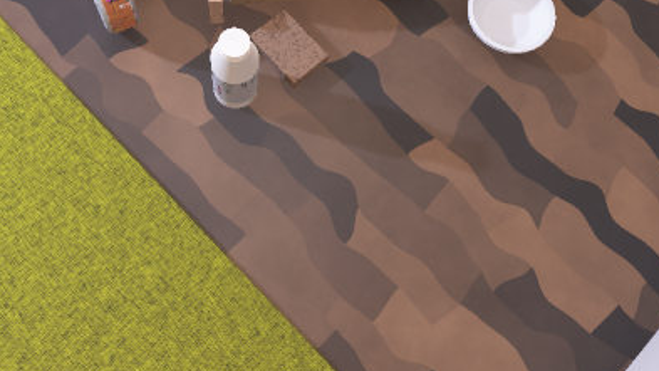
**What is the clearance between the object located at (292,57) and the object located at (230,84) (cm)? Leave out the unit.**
2.2

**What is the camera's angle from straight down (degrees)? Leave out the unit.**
16

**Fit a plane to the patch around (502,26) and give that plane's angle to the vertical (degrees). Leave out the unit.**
90

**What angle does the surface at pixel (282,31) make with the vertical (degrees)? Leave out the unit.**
90

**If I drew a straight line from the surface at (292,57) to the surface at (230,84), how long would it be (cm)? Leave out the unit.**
9.7

